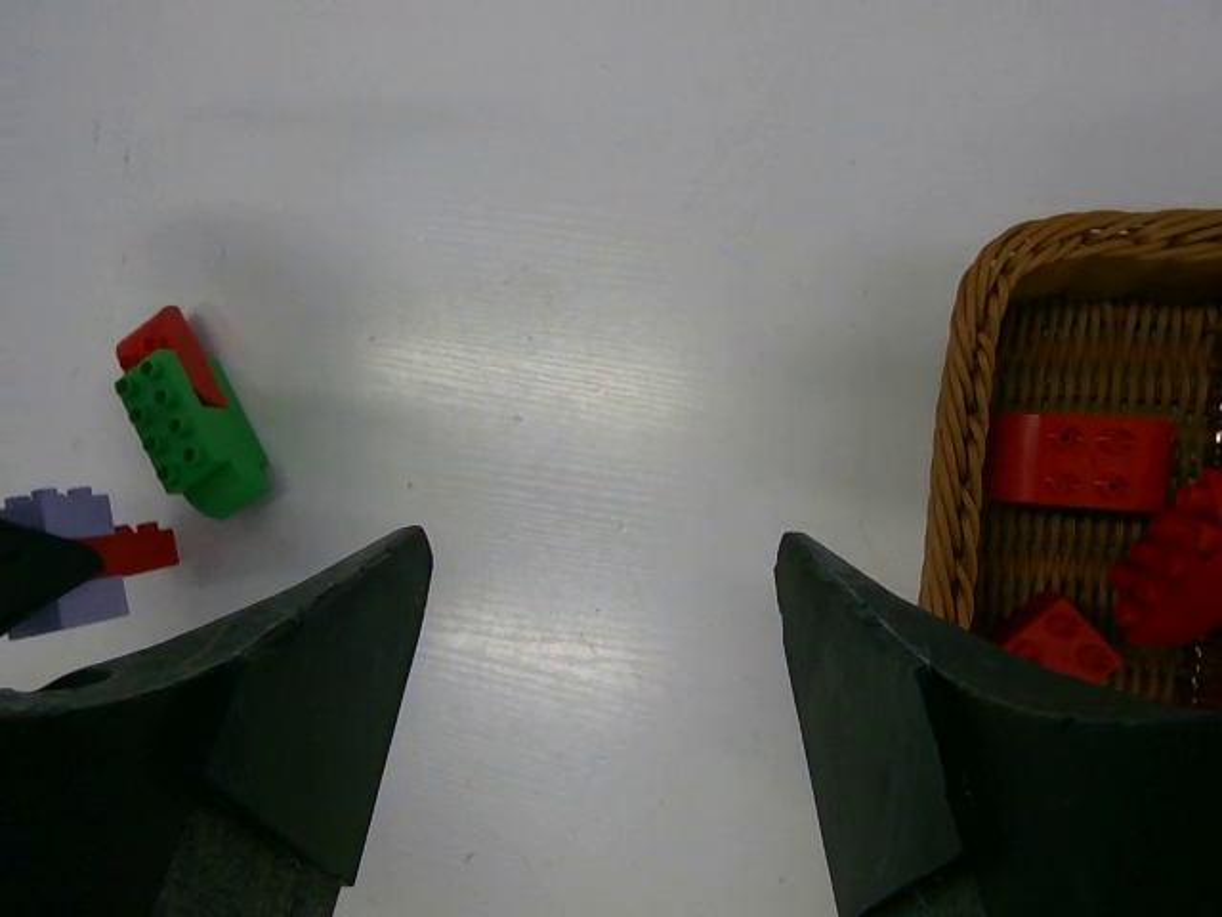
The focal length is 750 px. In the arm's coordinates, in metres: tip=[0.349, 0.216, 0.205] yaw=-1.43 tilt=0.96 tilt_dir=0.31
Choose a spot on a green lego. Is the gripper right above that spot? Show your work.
Green lego: pixel (210, 459)
Spot straight below the gripper: (721, 524)
Gap right in the image: about -0.231 m
Gap up in the image: about 0.031 m
Image right, in the arm's axes = (cos(yaw), sin(yaw)) = (cos(-1.43), sin(-1.43)) = (0.140, -0.990)
Image up, in the arm's axes = (-sin(yaw), cos(yaw)) = (0.990, 0.140)
Move = gap right * image right + gap up * image up = -0.231 * (0.140, -0.990) + 0.031 * (0.990, 0.140) = (-0.002, 0.233) m
New position = tip + move = (0.349, 0.216) + (-0.002, 0.233) = (0.347, 0.449) m
Distance to move = sqrt((-0.002)^2 + 0.233^2) = 0.233 m
Lined up (within 0.02 m)? 0.233 >= 0.02, so no
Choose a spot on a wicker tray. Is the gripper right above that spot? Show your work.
Wicker tray: pixel (1089, 314)
Spot straight below the gripper: (721, 524)
Gap right in the image: about 0.146 m
Gap up in the image: about 0.082 m
Image right, in the arm's axes = (cos(yaw), sin(yaw)) = (cos(-1.43), sin(-1.43)) = (0.140, -0.990)
Image up, in the arm's axes = (-sin(yaw), cos(yaw)) = (0.990, 0.140)
Move = gap right * image right + gap up * image up = 0.146 * (0.140, -0.990) + 0.082 * (0.990, 0.140) = (0.102, -0.133) m
New position = tip + move = (0.349, 0.216) + (0.102, -0.133) = (0.451, 0.083) m
Distance to move = sqrt(0.102^2 + (-0.133)^2) = 0.168 m
Lined up (within 0.02 m)? 0.168 >= 0.02, so no
